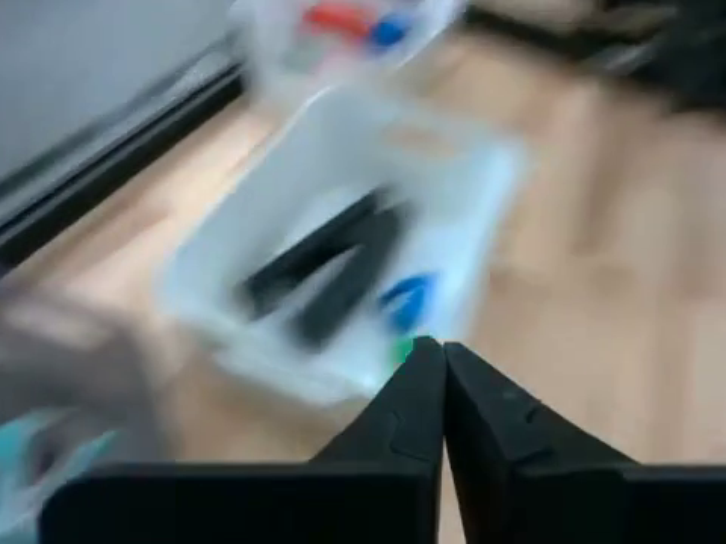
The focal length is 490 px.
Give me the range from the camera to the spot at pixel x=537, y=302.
0.371 metres
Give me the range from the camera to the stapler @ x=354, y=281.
0.332 metres
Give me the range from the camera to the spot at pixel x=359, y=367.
0.313 metres
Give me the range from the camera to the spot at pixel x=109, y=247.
0.373 metres
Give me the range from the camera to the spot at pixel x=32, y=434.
0.277 metres
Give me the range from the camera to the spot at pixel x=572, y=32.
0.588 metres
